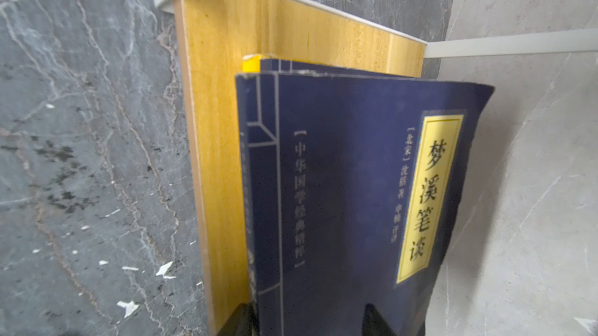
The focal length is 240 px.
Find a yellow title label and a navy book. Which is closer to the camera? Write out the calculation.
Yellow title label: at (443, 126), depth ≈ 12.7 cm
Navy book: at (356, 144), depth ≈ 9.4 cm
Compare the depths: 9.4 < 12.7
Answer: navy book
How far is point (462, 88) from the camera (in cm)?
12.6
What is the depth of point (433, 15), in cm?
27.5
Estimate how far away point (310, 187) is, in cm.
8.5
